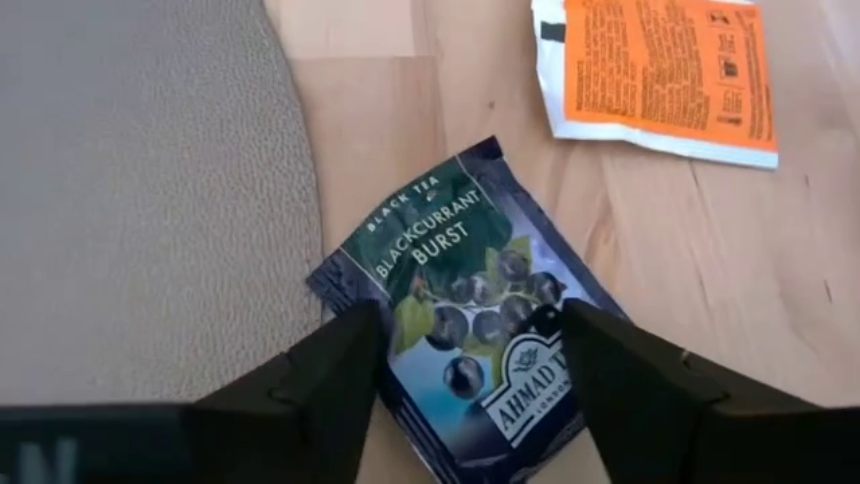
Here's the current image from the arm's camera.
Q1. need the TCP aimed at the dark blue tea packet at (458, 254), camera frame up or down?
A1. up

